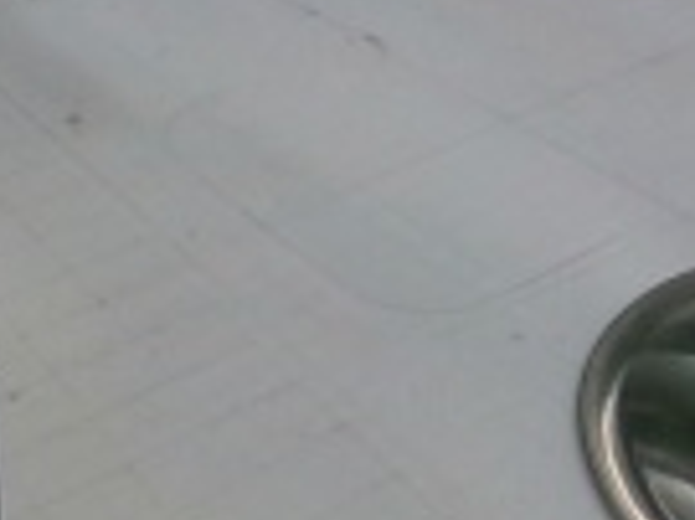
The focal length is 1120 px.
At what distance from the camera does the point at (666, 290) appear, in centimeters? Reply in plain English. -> The point at (666, 290) lies at roughly 30.4 cm from the camera.
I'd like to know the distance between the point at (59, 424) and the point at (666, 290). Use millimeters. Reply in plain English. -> distance from the point at (59, 424) to the point at (666, 290) is roughly 161 mm
